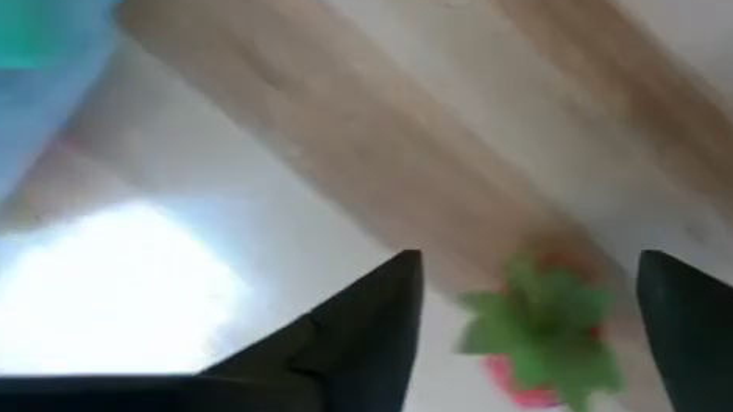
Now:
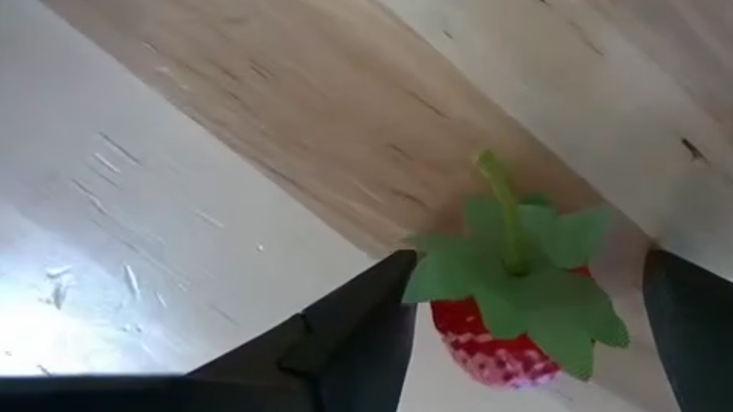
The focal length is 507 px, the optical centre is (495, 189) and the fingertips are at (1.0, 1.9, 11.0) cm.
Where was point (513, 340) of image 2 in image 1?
[536, 387]
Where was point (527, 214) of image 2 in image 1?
[557, 281]
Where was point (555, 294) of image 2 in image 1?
[569, 350]
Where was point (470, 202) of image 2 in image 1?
[513, 264]
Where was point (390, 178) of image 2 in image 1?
[457, 241]
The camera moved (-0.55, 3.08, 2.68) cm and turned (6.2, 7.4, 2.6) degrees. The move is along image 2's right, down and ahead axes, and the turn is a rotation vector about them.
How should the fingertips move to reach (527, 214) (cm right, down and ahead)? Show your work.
In image 1: (557, 281)
Lens distortion: small
With the camera's turn undone = (557, 281) rotated by (-6.2, -7.4, -2.6) degrees = (497, 337)
Parallax in y = 337 - 214 = 123 px
Pixels from centre = 337 - 189 = 148 px
Depth = (focal length * move down - pixels from centre * move ahead) / parallax = (507 * 3.08 - 148 * 2.68) / 123 = (1561.56 - 396.64) / 123 = 1164.92 / 123 = 9.5 cm
Right of the camera = (x - centre x) * depth / focal length = (527 - 495) * 9.5 / 507 = 0.6 cm
Down from the camera = (y - centre y) * depth / focal length = (214 - 189) * 9.5 / 507 = 0.5 cm
Offset = (right, down, depth) - fingertips = (0.6, 0.5, 9.5) - (1.0, 1.9, 11.0) = (-0.4, -1.4, -1.5) cm
Would closing now pinch that exact spot? no
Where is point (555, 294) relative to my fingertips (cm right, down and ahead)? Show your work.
In image 1: (569, 350)
Lens distortion: small
With the camera's turn undone = (569, 350) rotated by (-6.2, -7.4, -2.6) degrees = (513, 408)
Parallax in y = 408 - 294 = 114 px
Pixels from centre = 408 - 189 = 219 px
Depth = (focal length * move down - pixels from centre * move ahead) / parallax = (507 * 3.08 - 219 * 2.68) / 114 = (1561.56 - 586.92) / 114 = 974.64 / 114 = 8.5 cm
Right of the camera = (x - centre x) * depth / focal length = (555 - 495) * 8.5 / 507 = 1.0 cm
Down from the camera = (y - centre y) * depth / focal length = (294 - 189) * 8.5 / 507 = 1.8 cm
Offset = (right, down, depth) - fingertips = (1.0, 1.8, 8.5) - (1.0, 1.9, 11.0) = (0.0, -0.1, -2.5) cm
Would closing now pinch that exact spot? yes
